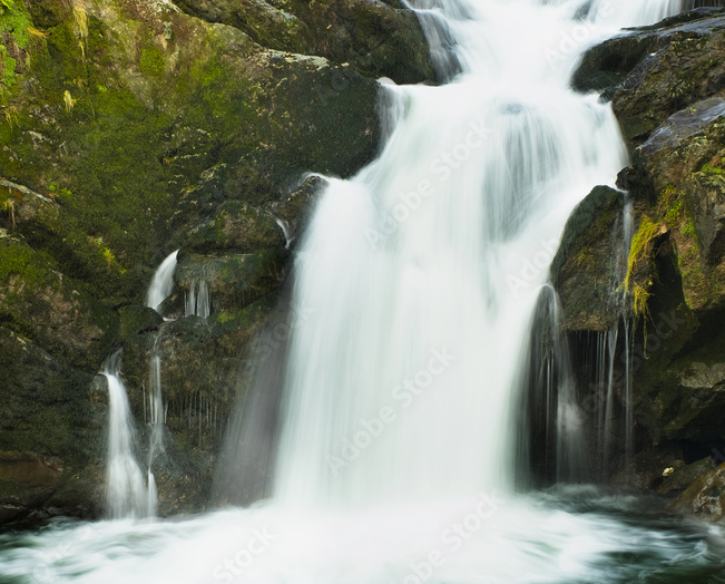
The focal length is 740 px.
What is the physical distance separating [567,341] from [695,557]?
6.61 feet

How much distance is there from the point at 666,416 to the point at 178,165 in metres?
5.18

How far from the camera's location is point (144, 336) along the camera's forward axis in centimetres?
656

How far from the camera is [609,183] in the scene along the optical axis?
780 cm

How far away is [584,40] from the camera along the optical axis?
1106cm

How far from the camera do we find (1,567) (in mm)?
5327

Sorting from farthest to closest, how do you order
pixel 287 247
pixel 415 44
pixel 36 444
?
pixel 415 44 → pixel 287 247 → pixel 36 444

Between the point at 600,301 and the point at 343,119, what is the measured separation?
3431 millimetres

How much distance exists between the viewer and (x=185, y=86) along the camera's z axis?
765 cm

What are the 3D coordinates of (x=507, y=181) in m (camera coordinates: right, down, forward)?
(1.54, -1.19, 8.09)

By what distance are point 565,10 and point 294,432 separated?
889cm

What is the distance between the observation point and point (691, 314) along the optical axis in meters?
6.33

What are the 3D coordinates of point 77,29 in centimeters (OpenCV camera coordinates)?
(-289, -266, 727)

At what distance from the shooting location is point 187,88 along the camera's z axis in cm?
766

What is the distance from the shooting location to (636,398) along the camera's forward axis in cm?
680

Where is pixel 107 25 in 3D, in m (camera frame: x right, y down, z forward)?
(-2.65, -2.77, 7.45)

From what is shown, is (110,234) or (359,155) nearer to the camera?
(110,234)

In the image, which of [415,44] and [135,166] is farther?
[415,44]

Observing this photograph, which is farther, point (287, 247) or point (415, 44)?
point (415, 44)

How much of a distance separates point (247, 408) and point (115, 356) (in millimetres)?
1285

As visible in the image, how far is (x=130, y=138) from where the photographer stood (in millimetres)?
7272

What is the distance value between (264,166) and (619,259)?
11.8 ft

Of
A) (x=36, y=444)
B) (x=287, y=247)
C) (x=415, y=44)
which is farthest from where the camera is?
(x=415, y=44)
